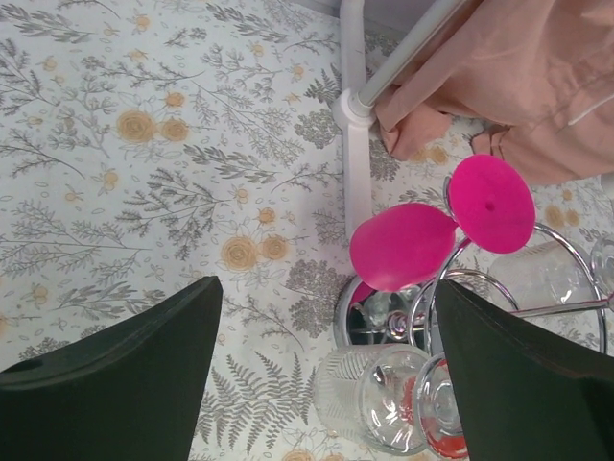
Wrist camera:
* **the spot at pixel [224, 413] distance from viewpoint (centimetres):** 42.3
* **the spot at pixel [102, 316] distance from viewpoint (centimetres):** 41.6
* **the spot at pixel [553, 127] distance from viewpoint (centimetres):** 53.0
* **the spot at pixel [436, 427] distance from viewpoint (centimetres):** 21.6
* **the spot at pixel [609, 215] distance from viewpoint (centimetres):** 66.7
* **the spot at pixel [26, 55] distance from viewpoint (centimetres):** 45.9
